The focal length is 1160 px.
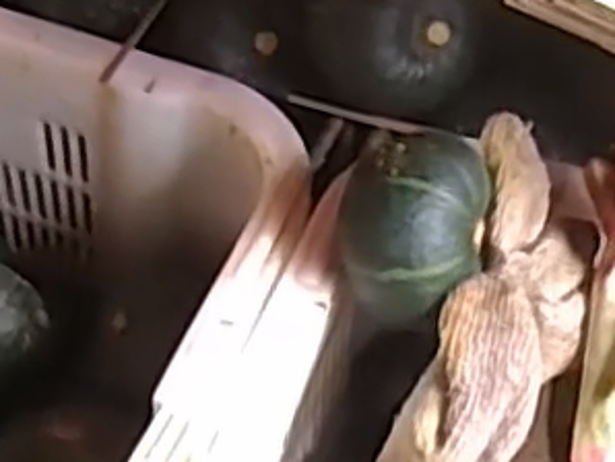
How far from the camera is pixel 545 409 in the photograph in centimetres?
50.4

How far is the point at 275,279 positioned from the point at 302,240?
2.5 cm

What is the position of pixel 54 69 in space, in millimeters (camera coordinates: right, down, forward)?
(-132, -85, 593)

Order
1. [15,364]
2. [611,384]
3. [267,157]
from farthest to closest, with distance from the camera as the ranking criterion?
[15,364] → [267,157] → [611,384]

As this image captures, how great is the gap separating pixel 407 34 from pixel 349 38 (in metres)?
0.028

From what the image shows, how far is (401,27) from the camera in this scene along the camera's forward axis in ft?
1.823

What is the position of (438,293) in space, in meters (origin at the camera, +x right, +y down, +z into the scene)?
(0.053, 0.025, 0.480)

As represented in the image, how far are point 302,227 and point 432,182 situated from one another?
0.073m

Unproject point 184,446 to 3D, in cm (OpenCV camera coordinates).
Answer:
(-4.9, 8.6, 46.2)

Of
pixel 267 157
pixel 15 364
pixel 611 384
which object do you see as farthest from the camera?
pixel 15 364

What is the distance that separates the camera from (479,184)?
0.491 metres

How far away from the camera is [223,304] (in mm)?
498

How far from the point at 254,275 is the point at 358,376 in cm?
14.2

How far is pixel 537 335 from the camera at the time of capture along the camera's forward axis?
475mm

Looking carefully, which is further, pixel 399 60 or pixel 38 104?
pixel 38 104

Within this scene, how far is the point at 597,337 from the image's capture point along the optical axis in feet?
1.585

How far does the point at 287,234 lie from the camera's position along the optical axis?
519 millimetres

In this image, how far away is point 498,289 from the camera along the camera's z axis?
47.7cm

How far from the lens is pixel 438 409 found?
18.89 inches

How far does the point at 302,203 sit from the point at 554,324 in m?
0.126

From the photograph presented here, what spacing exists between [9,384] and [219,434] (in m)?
0.181

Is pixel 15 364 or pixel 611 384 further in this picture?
pixel 15 364
